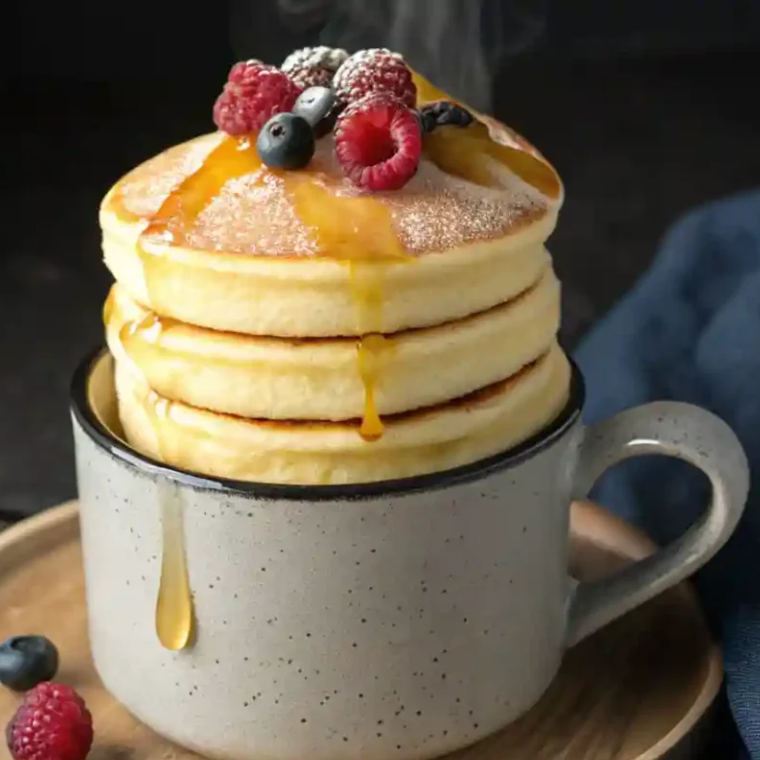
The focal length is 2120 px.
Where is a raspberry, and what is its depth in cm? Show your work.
Pixel: (378, 142)
Edges: (372, 94), (383, 190)
Apparent size = √((383 − 372)² + (190 − 94)²) = 97 px
Actual size ≈ 1.9 cm
Distance from the camera = focal length × actual size ÷ apparent size = 2120 × 1.9 ÷ 97 = 41.5 cm
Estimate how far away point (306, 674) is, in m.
0.435
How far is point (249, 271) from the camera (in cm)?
40.8
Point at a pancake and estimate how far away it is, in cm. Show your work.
Pixel: (333, 309)
Edges: (104, 321), (559, 293)
Apparent size = √((559 − 104)² + (321 − 293)²) = 456 px
Actual size ≈ 9.1 cm
Distance from the camera = focal length × actual size ÷ apparent size = 2120 × 9.1 ÷ 456 = 42.3 cm
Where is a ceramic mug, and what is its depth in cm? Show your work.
Pixel: (364, 586)
Edges: (92, 621), (730, 532)
Apparent size = √((730 − 92)² + (621 − 532)²) = 644 px
Actual size ≈ 13.4 cm
Distance from the camera = focal length × actual size ÷ apparent size = 2120 × 13.4 ÷ 644 = 44.1 cm
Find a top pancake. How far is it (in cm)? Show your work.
Pixel: (329, 235)
Edges: (104, 246), (555, 222)
Apparent size = √((555 − 104)² + (246 − 222)²) = 452 px
Actual size ≈ 8.9 cm
Distance from the camera = focal length × actual size ÷ apparent size = 2120 × 8.9 ÷ 452 = 41.7 cm
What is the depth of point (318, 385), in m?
0.416
